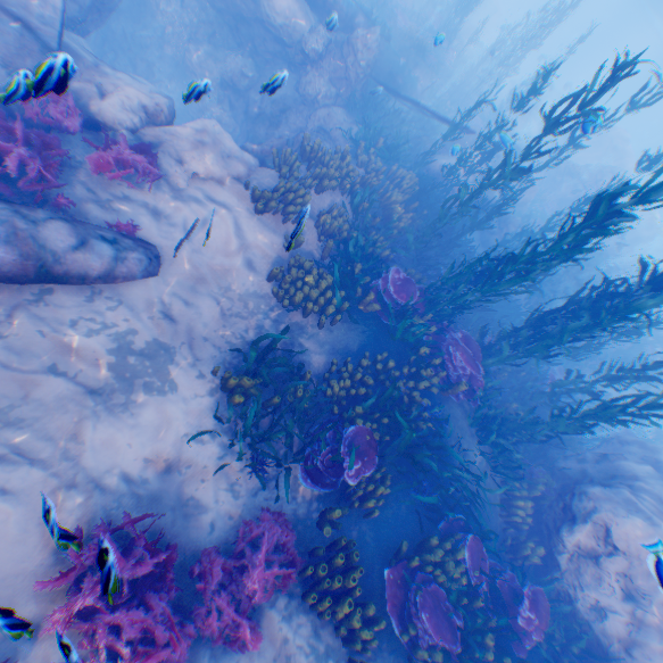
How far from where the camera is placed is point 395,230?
1078 centimetres

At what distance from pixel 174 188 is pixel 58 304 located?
352cm

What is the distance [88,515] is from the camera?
194 inches

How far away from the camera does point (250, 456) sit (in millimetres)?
6362

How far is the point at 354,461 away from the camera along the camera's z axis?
6815 mm

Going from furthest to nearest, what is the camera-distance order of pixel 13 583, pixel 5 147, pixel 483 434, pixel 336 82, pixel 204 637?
1. pixel 336 82
2. pixel 483 434
3. pixel 5 147
4. pixel 204 637
5. pixel 13 583

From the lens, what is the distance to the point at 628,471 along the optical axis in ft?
30.5

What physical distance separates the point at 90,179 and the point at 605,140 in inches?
1500

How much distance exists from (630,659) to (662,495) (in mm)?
3504

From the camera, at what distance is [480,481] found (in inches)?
347

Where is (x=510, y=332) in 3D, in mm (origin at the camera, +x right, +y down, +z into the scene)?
(4660, 22, 9604)

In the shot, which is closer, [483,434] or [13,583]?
[13,583]

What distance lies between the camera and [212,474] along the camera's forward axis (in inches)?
242

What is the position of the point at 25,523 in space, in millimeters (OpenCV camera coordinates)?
(-3849, 2413, 4565)

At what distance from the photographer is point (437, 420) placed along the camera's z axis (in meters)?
8.22

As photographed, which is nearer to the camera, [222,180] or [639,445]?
[222,180]

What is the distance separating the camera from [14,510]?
14.9 feet

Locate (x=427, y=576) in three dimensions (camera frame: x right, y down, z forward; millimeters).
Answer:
(1674, 4295, 6539)

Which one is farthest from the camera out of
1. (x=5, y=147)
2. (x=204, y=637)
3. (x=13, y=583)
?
(x=5, y=147)

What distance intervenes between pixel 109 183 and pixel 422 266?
8673 millimetres

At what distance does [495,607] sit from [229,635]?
5.08m

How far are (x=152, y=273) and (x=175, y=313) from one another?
846 millimetres

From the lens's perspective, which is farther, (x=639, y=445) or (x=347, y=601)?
(x=639, y=445)
